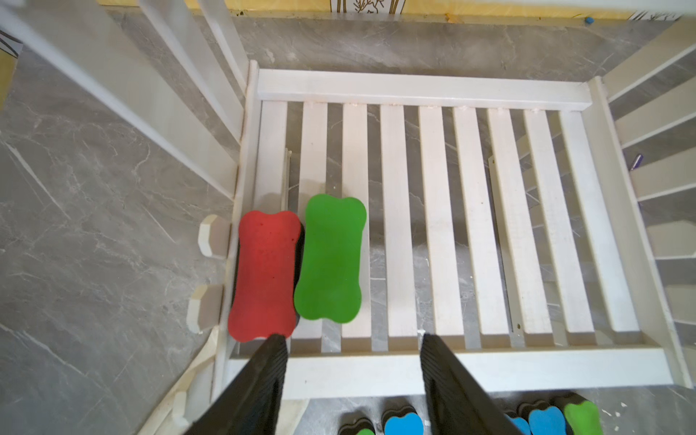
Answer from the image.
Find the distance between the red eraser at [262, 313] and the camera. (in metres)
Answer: 0.136
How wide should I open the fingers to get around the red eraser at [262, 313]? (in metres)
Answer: 0.033
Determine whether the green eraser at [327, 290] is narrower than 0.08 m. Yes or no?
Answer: Yes
